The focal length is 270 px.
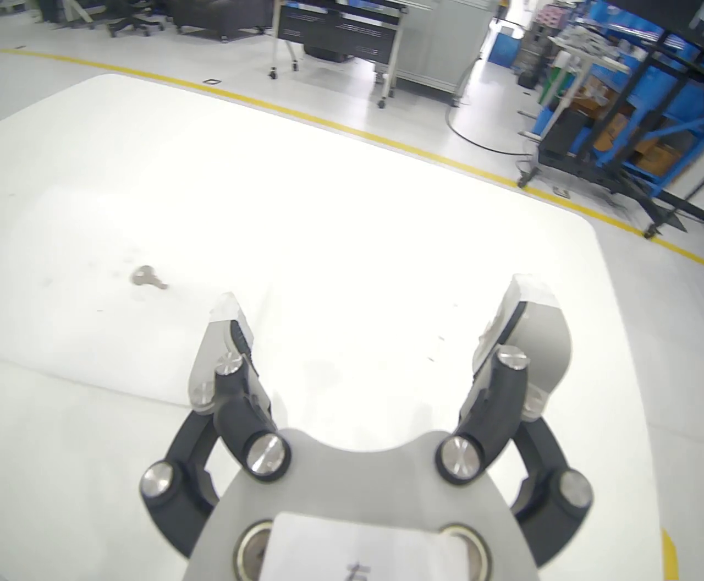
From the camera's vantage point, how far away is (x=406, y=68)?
246.7 cm

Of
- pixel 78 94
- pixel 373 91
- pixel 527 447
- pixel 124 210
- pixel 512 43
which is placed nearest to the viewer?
pixel 527 447

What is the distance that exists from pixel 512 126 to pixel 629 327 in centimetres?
225.3

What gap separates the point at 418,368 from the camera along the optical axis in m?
0.238

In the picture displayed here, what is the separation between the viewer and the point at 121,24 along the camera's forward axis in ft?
9.532

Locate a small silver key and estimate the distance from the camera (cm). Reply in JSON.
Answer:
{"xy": [148, 279], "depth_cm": 24.3}

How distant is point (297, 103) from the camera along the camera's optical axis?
2.176 meters

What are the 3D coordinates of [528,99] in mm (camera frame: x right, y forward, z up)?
(2231, 3171, 2300)

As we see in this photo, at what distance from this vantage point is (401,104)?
2457 millimetres

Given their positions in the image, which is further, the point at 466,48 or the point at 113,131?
the point at 466,48

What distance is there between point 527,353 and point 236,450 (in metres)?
0.089

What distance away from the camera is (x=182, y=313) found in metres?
0.232

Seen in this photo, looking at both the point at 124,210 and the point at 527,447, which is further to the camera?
the point at 124,210

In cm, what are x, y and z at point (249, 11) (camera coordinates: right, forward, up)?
(-132.7, 312.7, 349.2)

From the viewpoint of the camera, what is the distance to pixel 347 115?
7.086 ft

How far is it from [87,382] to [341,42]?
306.7cm

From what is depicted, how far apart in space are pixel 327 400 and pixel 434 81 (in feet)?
10.358

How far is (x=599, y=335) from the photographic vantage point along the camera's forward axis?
0.287 metres
